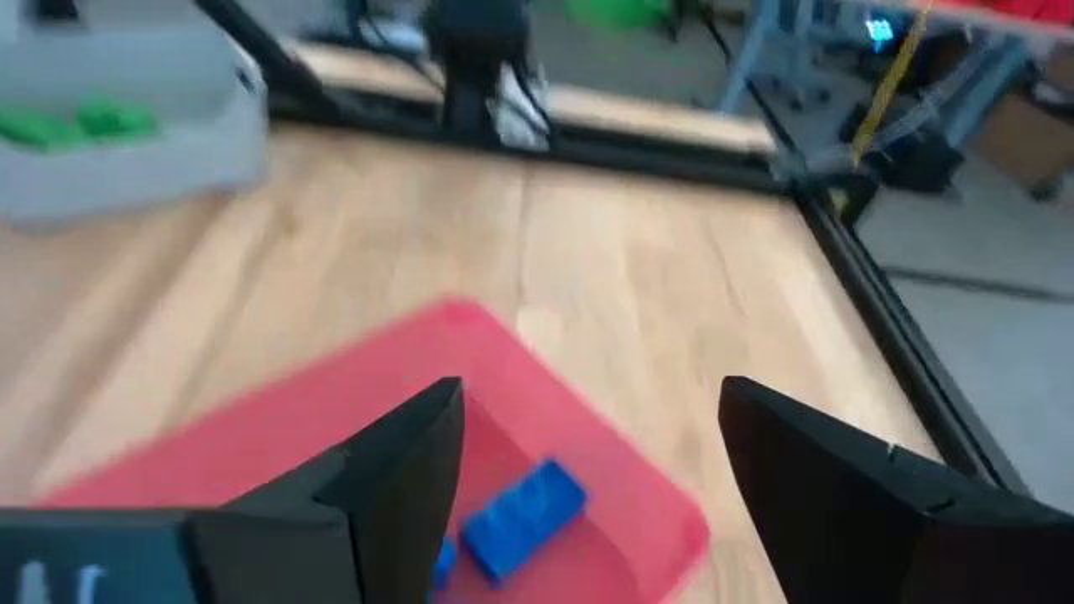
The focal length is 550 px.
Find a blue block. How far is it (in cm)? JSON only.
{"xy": [509, 529], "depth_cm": 26.6}
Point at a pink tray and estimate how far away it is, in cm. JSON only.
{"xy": [621, 556], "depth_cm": 28.5}
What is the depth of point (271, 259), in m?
0.395
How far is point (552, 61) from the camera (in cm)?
292.1
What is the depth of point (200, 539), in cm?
3.6
